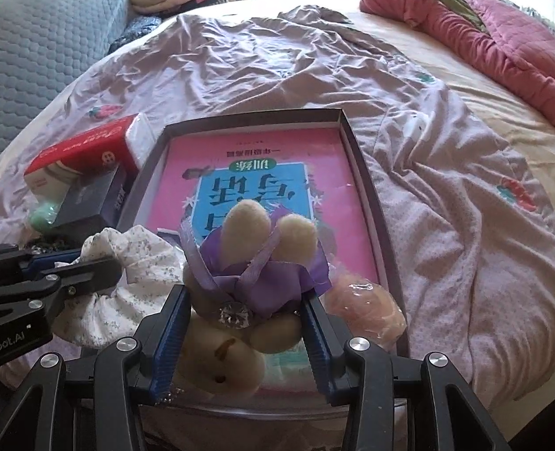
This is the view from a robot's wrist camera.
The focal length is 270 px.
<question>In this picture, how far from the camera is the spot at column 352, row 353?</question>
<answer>About 0.074 meters.</answer>
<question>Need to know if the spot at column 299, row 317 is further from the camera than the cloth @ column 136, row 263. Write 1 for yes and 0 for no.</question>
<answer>0</answer>
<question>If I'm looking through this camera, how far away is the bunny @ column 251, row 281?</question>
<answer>About 0.102 meters.</answer>
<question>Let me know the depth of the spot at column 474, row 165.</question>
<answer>About 0.269 meters.</answer>
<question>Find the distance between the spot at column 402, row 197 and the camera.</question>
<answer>About 0.241 meters.</answer>
